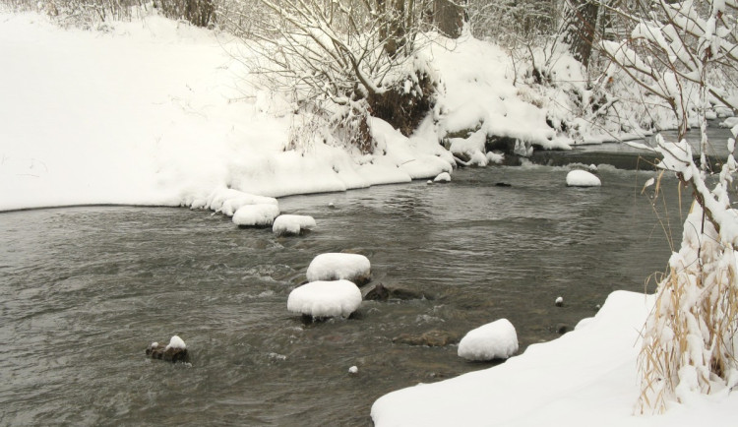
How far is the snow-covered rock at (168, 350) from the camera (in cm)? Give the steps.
Endpoints: (145, 351), (188, 350)
True size: about 33.8 cm
Apparent size = sqrt((188 - 145)^2 + (351 - 350)^2) = 43 px
Focal length: about 650 px
Distance from the camera = focal length * true size / apparent size = 650 * 33.8 / 43 = 510.9 cm
